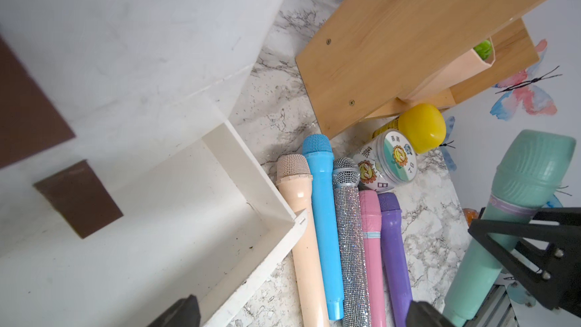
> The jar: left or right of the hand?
Right
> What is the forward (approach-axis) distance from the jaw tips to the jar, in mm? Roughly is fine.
Approximately 232 mm
